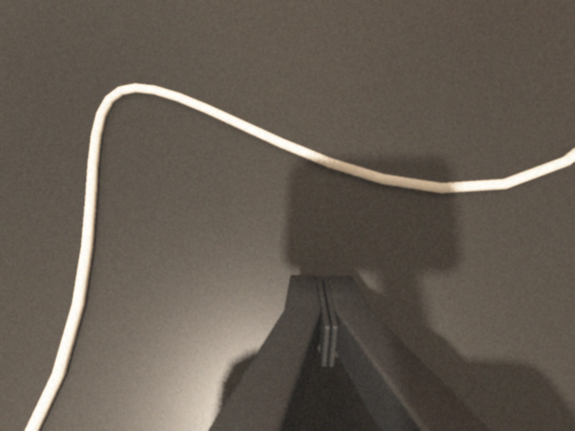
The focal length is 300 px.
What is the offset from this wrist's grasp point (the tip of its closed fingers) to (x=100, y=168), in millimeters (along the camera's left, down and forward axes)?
(111, -53, 46)

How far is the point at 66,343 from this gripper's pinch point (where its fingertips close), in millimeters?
107

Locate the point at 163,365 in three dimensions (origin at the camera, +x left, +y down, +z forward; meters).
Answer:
(0.051, 0.061, 0.124)

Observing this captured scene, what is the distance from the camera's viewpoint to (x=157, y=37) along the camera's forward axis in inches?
7.55

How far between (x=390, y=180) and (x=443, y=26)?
4.41 inches

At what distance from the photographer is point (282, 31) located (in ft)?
0.613

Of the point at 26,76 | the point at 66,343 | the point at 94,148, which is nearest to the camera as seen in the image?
the point at 66,343

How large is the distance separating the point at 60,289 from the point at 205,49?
152 mm

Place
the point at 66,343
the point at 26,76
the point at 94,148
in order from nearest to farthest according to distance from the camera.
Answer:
the point at 66,343
the point at 94,148
the point at 26,76

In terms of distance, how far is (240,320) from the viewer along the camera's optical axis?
128 mm

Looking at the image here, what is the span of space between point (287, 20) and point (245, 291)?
167 mm

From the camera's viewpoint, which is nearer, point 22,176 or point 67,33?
point 22,176

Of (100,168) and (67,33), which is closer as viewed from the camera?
(100,168)

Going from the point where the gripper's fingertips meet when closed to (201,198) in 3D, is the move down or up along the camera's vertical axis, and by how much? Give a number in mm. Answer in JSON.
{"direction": "up", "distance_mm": 37}

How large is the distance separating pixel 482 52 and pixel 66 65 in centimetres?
24.7

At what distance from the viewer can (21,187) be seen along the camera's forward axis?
158 millimetres

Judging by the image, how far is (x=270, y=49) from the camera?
0.182m

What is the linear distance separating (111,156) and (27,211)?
0.048 metres

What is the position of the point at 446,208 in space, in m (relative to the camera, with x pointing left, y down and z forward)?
(-0.073, -0.003, 0.140)

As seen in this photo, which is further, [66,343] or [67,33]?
[67,33]

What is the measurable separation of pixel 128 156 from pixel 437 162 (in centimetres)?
15.8

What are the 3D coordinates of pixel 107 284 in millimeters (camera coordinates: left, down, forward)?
(81, 31, 137)

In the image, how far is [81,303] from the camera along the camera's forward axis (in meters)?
0.131

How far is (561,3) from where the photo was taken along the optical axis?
181mm

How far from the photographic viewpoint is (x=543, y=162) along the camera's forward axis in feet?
0.477

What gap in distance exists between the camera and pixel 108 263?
0.141 m
